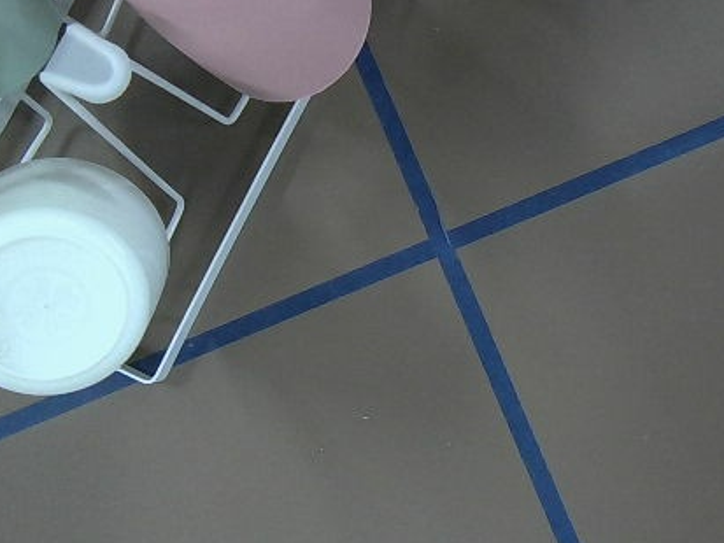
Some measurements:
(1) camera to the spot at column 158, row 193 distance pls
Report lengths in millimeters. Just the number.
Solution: 415
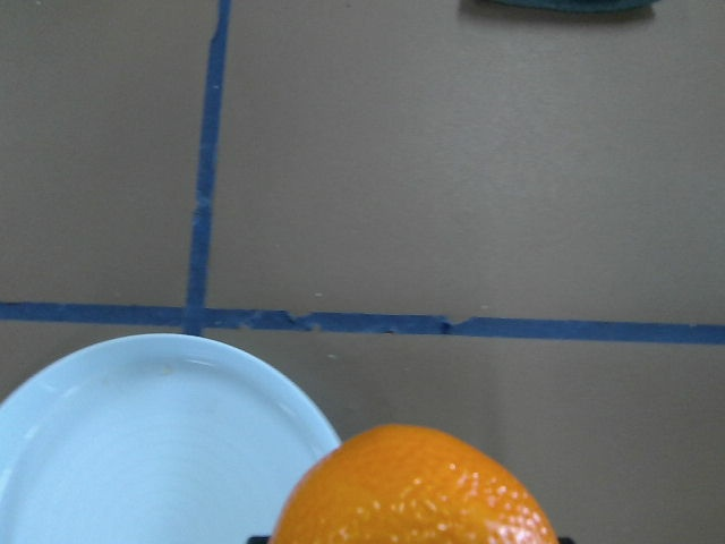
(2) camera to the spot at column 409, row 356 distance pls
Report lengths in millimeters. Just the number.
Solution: 261
